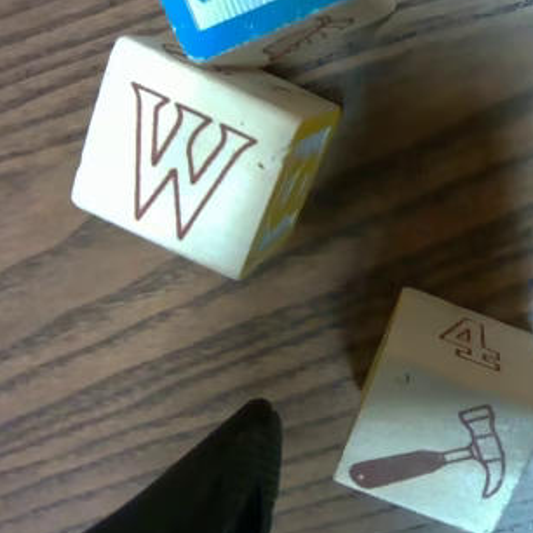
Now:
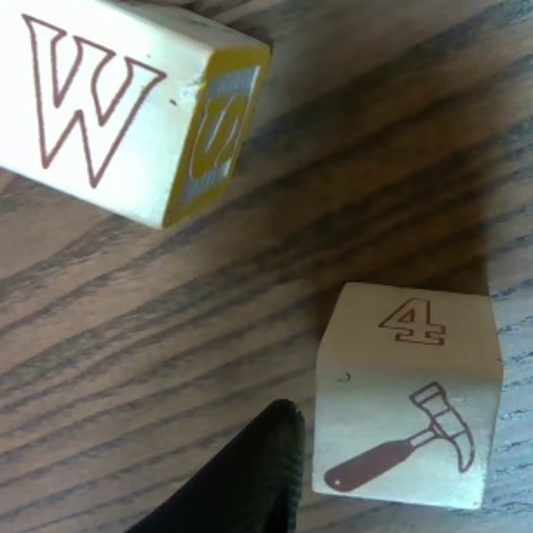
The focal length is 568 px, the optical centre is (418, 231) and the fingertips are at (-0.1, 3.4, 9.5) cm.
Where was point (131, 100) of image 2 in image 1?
[222, 162]
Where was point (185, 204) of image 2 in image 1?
[256, 254]
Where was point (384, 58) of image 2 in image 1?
[447, 122]
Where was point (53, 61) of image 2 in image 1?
[154, 125]
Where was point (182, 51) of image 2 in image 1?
[273, 120]
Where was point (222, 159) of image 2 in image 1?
[290, 211]
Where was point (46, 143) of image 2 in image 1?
[140, 197]
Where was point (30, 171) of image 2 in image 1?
[123, 221]
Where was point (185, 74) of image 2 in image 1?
[274, 141]
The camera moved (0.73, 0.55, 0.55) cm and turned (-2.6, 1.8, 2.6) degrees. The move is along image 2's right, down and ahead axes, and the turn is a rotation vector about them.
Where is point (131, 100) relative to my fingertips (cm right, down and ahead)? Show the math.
In image 1: (222, 162)
Lens distortion: small
With the camera's turn undone = (222, 162) rotated by (2.6, -1.8, -2.6) degrees = (197, 144)
Shift in x = 197 - 131 = 66 px
Pixels from centre = 197 - 418 = -221 px
Depth = (focal length * move right - pixels from centre * move ahead) / shift = (568 * 0.73 - (-221) * 0.55) / 66 = (414.64 - (-121.55)) / 66 = 536.19 / 66 = 8.1 cm
Right of the camera = (x - centre x) * depth / focal length = (131 - 418) * 8.1 / 568 = -4.1 cm
Down from the camera = (y - centre y) * depth / focal length = (100 - 231) * 8.1 / 568 = -1.9 cm
From the fingertips = (right, down, depth) - fingertips = (-4.1, -1.9, 8.1) - (-0.1, 3.4, 9.5) = (-4.0, -5.3, -1.4) cm
Would closing now pinch that exact spot? no
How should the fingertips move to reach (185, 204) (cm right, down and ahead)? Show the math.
In image 1: (256, 254)
Lens distortion: small
With the camera's turn undone = (256, 254) rotated by (2.6, -1.8, -2.6) degrees = (237, 236)
Shift in x = 237 - 185 = 52 px
Pixels from centre = 237 - 418 = -181 px
Depth = (focal length * move right - pixels from centre * move ahead) / shift = (568 * 0.73 - (-181) * 0.55) / 52 = (414.64 - (-99.55)) / 52 = 514.19 / 52 = 9.9 cm
Right of the camera = (x - centre x) * depth / focal length = (185 - 418) * 9.9 / 568 = -4.1 cm
Down from the camera = (y - centre y) * depth / focal length = (204 - 231) * 9.9 / 568 = -0.5 cm
From the fingertips = (right, down, depth) - fingertips = (-4.1, -0.5, 9.9) - (-0.1, 3.4, 9.5) = (-4.0, -3.9, 0.4) cm
Would closing now pinch that exact spot? no
